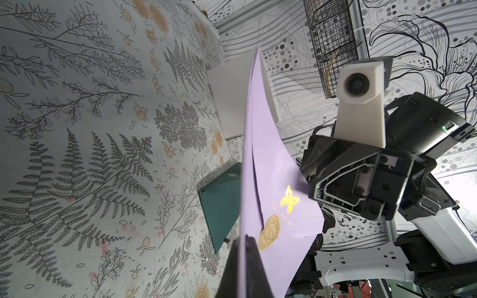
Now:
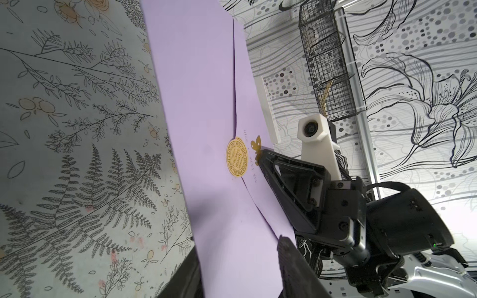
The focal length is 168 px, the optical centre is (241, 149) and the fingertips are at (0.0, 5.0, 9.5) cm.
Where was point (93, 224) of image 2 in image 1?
[77, 215]
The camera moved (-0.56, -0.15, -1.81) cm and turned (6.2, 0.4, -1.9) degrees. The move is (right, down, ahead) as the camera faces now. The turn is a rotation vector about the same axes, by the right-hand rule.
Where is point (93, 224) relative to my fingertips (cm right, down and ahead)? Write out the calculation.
Same point in image 1: (77, 215)
Lens distortion: small
With the camera's turn undone = (77, 215) rotated by (-6.2, -0.4, 1.9) degrees = (64, 232)
Parallax in x = 64 - 93 = -29 px
Pixels from centre = 64 - 241 = -177 px
Depth = (focal length × move right - pixels from centre × move ahead) / parallax = (168 × (-0.56) - (-177) × (-1.81)) / (-29) = (-94.08 - 320.37) / (-29) = -414.45 / (-29) = 14.3 cm
Right of the camera ≈ -12.6 cm
Down from the camera ≈ 5.9 cm
Offset = (right, down, depth) - fingertips = (-12.6, 5.9, 14.3) - (0.0, 5.0, 9.5) = (-12.6, 0.9, 4.8) cm
Would the fingertips close on that exact spot? no
